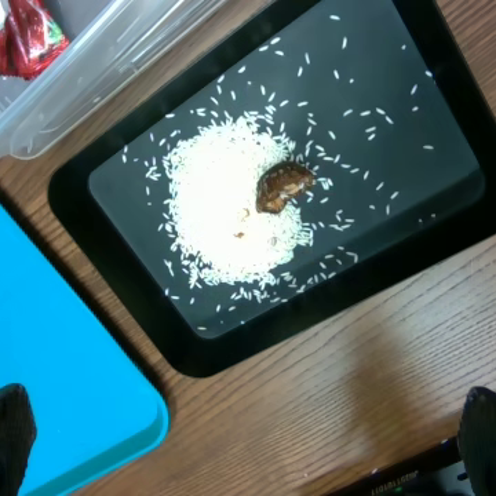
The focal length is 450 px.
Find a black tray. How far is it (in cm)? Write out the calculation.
Pixel: (460, 179)
Opposite edges: (94, 264), (470, 74)
Apparent span = √((470 − 94)² + (264 − 74)²) = 421 px
True span ≈ 28.2 cm
Distance from the camera = focal length × true span ÷ apparent span = 450 × 28.2 ÷ 421 = 30.1 cm
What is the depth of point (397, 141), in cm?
29.9
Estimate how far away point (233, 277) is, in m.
0.350
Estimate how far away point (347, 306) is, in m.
0.314
